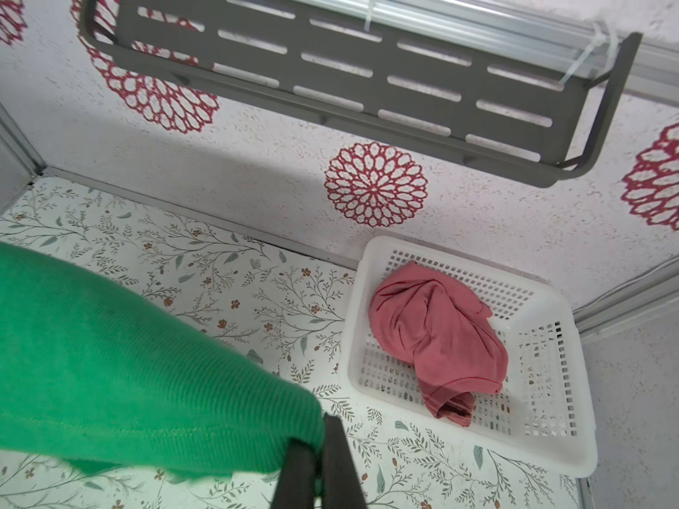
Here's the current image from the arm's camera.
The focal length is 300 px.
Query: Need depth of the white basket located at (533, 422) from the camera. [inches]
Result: I'd say 18.6 inches.
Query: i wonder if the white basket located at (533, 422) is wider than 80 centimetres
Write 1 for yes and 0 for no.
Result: 0
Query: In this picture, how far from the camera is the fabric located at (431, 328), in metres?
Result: 0.488 metres or so.
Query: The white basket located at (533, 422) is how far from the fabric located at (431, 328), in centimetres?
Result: Straight line: 20.7 centimetres.
